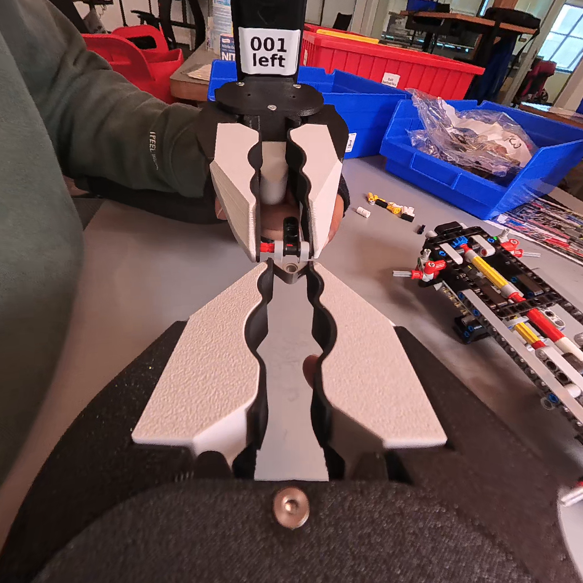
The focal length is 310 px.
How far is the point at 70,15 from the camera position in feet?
2.977

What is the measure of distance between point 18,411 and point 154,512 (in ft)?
0.512

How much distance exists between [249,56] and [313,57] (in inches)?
24.31

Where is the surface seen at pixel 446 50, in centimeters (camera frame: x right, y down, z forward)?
(191.0, -296.2, 376.8)

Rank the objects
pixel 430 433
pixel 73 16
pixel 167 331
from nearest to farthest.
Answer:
pixel 430 433 → pixel 167 331 → pixel 73 16

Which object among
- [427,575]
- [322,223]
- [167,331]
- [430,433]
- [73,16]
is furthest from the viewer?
[73,16]

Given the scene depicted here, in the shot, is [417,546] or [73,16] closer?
[417,546]

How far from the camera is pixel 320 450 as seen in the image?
170mm

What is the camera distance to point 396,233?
14.53 inches

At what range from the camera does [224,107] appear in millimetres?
195

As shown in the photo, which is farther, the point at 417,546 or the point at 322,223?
the point at 322,223

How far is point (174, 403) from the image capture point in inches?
2.77

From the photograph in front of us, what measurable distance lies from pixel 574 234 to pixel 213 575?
588 mm

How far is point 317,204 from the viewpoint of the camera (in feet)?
0.482

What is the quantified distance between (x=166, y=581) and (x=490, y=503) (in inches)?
2.09

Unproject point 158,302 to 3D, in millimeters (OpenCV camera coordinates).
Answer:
(-102, 8, 235)

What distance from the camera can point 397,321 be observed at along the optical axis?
0.256 meters

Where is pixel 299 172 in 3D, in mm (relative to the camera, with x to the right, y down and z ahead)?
(4, -62, 160)

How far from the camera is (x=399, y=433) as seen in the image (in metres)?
0.065

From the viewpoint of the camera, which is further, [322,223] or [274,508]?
[322,223]

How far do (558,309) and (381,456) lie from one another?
11.38 inches

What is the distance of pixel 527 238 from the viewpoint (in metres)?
0.402

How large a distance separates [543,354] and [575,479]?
0.236 ft
